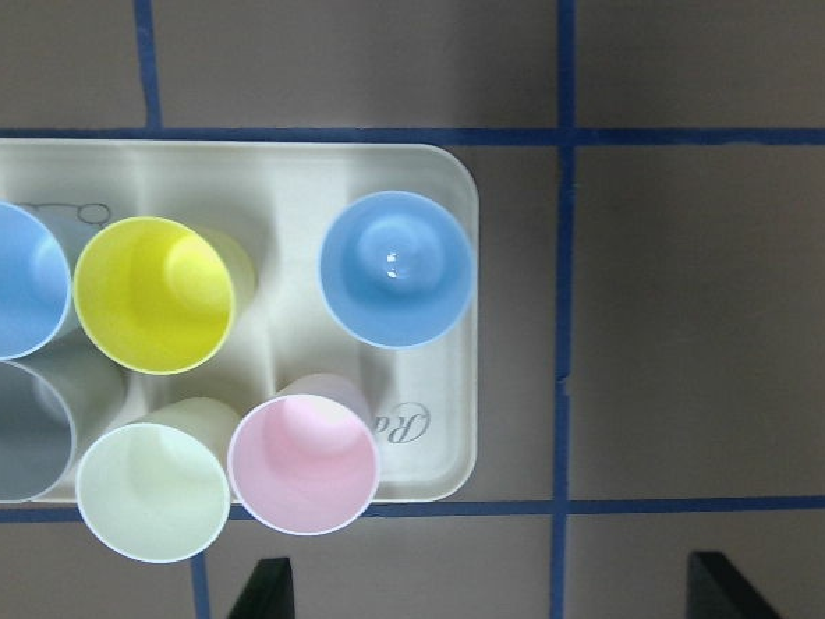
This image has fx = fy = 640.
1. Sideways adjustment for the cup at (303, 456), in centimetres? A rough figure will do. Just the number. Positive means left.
9
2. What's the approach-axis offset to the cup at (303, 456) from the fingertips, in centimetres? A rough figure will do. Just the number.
19
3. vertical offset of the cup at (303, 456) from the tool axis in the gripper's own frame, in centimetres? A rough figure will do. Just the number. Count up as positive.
-3
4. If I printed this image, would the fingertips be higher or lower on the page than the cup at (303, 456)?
lower
